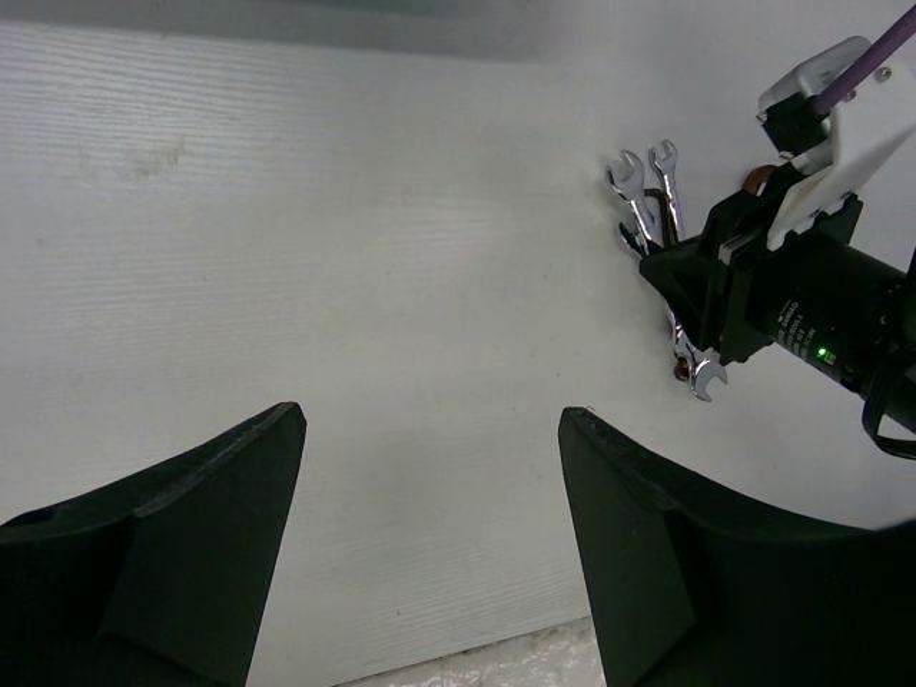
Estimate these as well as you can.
### Work out how far left or right the wrench at (663, 161) is from the claw. (in cm) Digits only. Positive means right.
+14.9

### find the forward offset of the wrench at (663, 161) from the fingertips along the tool axis
(in cm) Digits only.
26.4

